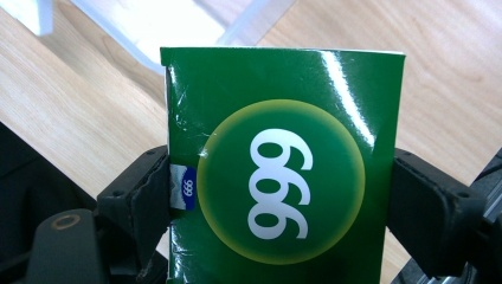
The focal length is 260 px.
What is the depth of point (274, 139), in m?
0.08
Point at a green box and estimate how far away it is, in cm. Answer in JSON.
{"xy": [283, 114], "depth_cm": 8.1}
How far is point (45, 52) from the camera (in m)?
0.26
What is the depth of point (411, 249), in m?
0.07
